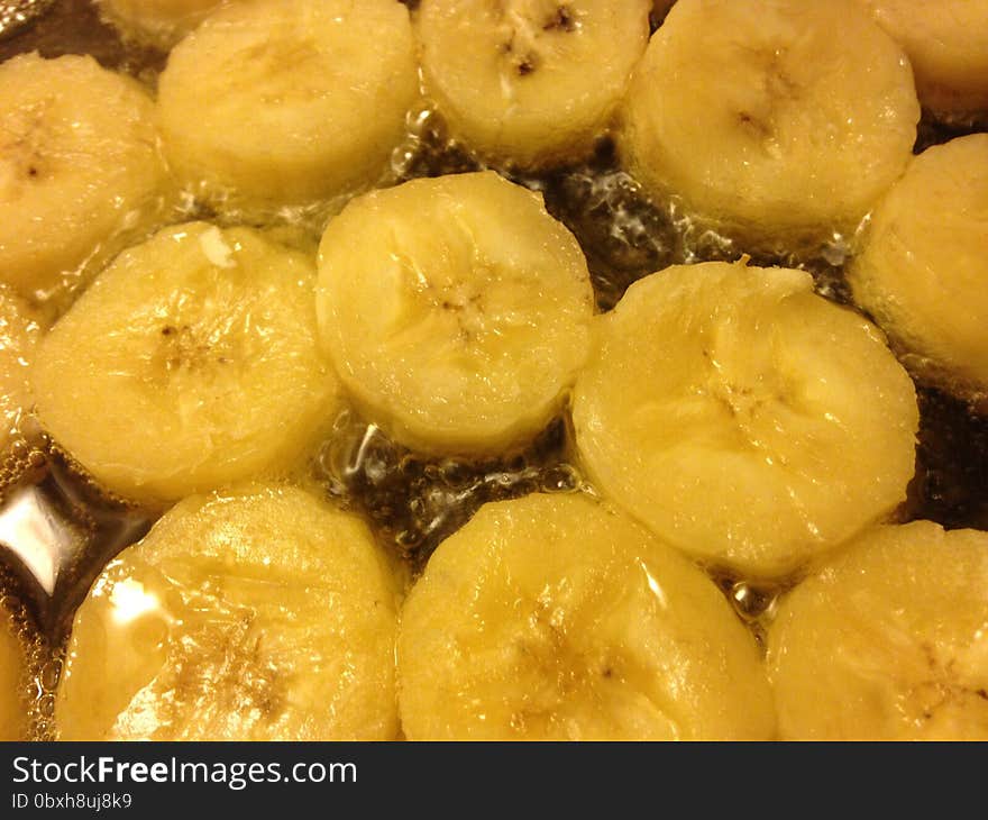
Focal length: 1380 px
> Compute the depth of the banana slice @ column 573, row 637 in camera coordinates.
(A) 19.2 centimeters (B) 11.5 centimeters
B
> longest dimension the banana slice @ column 573, row 637
Report lengths in cm.
3.0 centimeters
